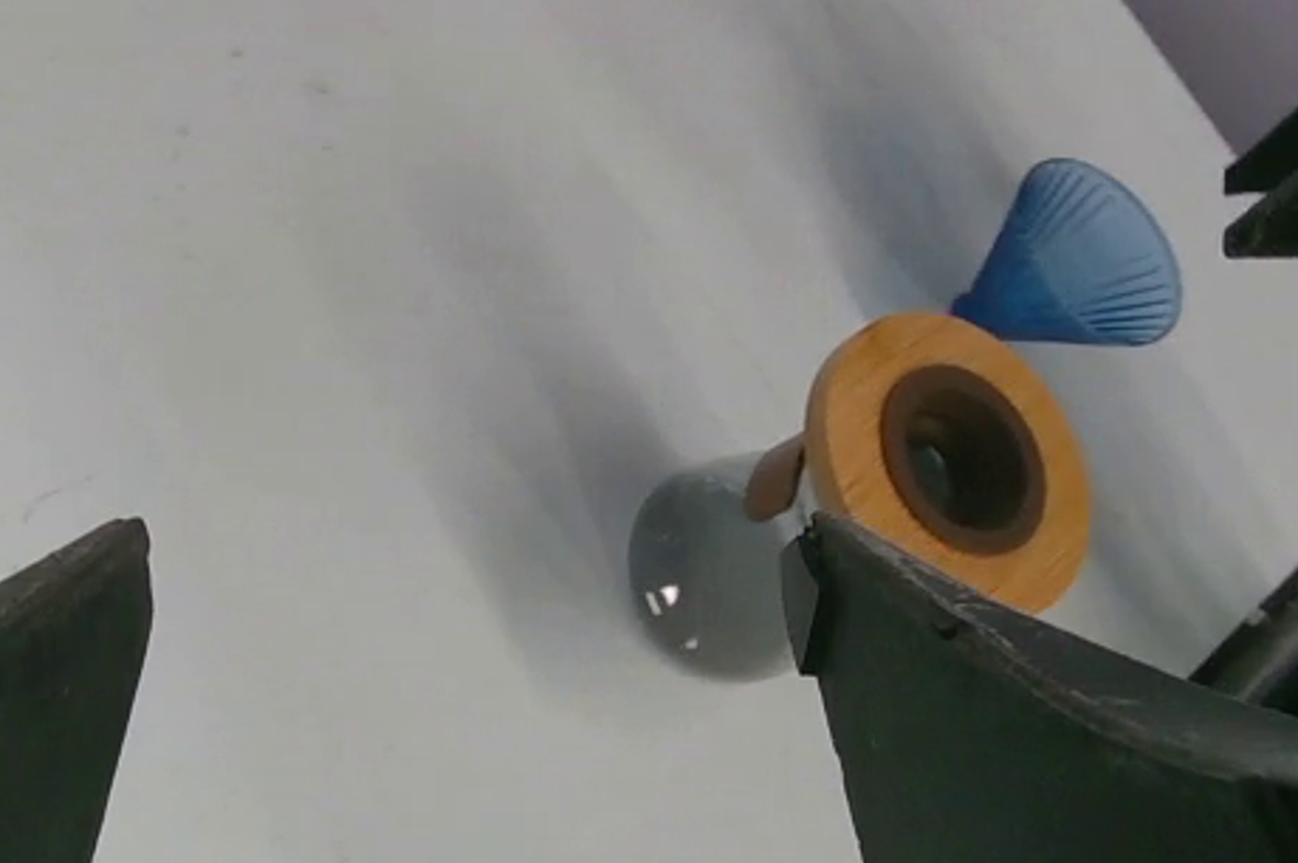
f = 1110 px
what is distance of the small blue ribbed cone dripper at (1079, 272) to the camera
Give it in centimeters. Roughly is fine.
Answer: About 53cm.
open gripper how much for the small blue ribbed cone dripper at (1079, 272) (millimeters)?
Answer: That'd be about 87mm.
